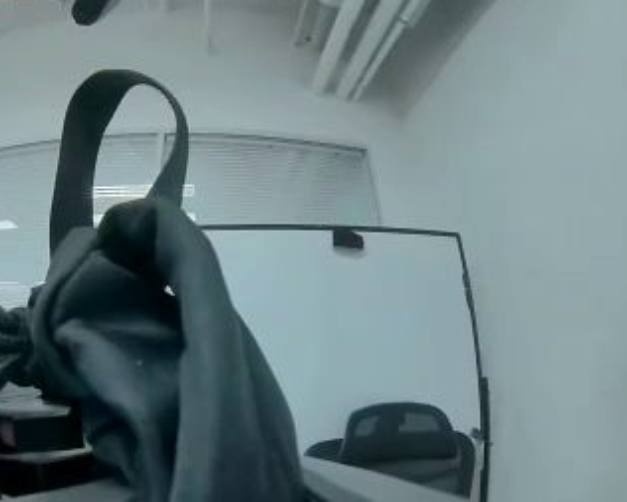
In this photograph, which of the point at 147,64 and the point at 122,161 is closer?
the point at 122,161

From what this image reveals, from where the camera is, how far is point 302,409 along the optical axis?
85.1cm

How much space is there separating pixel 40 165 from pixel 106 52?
0.889 m

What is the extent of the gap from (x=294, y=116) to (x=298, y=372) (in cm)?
138.9

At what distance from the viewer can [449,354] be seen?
1.070 metres

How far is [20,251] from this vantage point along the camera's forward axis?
3.182 feet

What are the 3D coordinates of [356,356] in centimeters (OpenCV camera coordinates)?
(14.9, 34.1, 96.2)

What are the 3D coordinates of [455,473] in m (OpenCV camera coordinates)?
(0.480, 0.655, 0.766)

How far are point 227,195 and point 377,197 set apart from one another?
793 mm

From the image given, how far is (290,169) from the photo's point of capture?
5.180 feet

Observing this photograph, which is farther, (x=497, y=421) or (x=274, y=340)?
(x=497, y=421)

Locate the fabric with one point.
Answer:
(183, 419)

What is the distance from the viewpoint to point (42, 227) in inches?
41.12

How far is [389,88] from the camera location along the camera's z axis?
2034mm

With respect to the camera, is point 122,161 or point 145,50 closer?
point 122,161

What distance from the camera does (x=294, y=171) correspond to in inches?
62.28

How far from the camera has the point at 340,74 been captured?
175.1cm

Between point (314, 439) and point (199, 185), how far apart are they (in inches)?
47.63
